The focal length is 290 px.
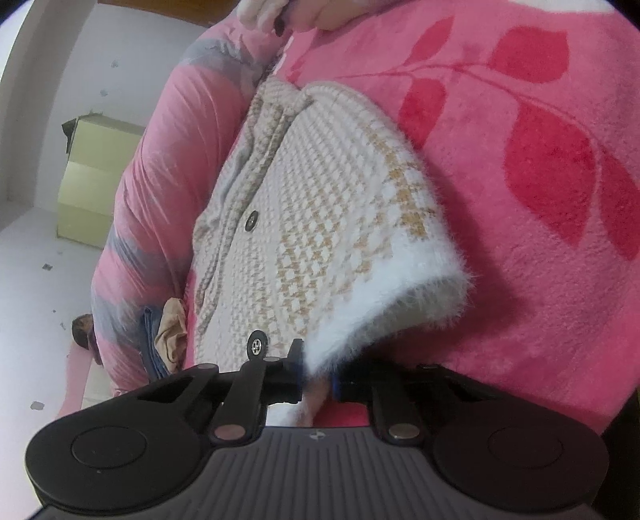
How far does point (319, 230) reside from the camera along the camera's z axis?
0.204 m

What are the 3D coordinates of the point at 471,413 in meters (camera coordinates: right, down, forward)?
(0.038, 0.035, 0.061)

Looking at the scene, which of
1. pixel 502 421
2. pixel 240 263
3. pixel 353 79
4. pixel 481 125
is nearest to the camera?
pixel 502 421

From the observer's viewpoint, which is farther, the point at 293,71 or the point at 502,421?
the point at 293,71

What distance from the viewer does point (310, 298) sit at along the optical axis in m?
0.193

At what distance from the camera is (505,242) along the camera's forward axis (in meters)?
0.097

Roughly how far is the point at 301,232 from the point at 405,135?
106 millimetres

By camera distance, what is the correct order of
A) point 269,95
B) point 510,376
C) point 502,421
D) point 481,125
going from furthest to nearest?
point 269,95 > point 481,125 > point 510,376 > point 502,421

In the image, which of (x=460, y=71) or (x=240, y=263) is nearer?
(x=460, y=71)

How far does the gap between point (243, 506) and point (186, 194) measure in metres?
0.910

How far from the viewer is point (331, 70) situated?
0.334m

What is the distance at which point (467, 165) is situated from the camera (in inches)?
4.64

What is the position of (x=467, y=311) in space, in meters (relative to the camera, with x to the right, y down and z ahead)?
(0.058, 0.014, 0.106)

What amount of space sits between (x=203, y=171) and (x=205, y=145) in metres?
0.078

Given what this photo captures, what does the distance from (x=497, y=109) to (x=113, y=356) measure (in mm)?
1150

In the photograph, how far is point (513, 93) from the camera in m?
0.099

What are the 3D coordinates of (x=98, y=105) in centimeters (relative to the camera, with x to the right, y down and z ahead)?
(-199.3, -152.2, 181.9)

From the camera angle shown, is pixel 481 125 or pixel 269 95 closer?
pixel 481 125

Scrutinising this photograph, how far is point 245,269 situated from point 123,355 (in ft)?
2.762

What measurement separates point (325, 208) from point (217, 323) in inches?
12.18

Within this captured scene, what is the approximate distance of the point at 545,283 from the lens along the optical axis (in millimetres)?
81

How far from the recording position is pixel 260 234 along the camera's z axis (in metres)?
0.332

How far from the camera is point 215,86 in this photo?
71.2 cm
